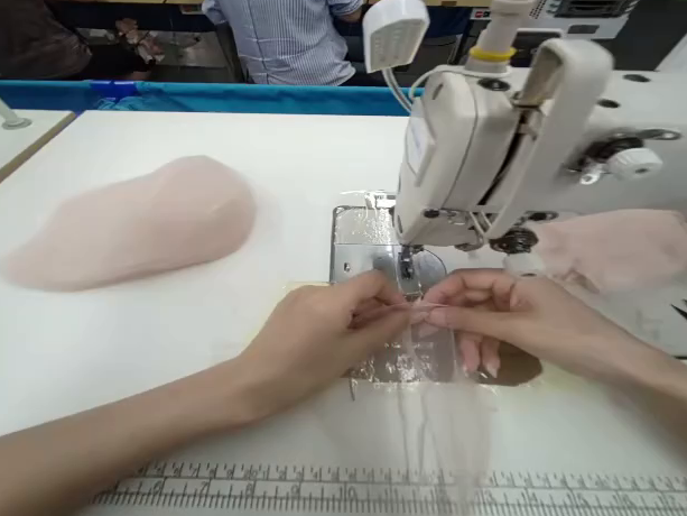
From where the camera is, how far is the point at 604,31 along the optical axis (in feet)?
5.782

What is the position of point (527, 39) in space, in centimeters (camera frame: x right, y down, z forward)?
(9.4, -14.6, 16.2)

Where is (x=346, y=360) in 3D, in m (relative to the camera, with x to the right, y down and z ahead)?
(0.001, 0.076, 0.226)

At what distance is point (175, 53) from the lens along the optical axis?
49.84 inches

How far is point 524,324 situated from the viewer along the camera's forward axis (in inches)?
9.04

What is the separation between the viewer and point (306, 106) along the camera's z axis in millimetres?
574

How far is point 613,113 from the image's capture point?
0.441ft

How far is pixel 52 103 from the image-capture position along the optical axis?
0.526 m

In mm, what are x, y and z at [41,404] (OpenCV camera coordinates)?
(-236, 148, 301)

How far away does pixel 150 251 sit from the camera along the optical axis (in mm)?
287

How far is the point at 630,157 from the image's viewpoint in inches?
4.82

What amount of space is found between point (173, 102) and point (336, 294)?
0.588 meters

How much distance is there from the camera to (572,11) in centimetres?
162.9

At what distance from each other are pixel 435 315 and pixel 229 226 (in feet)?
0.619

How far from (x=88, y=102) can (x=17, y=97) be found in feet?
0.382
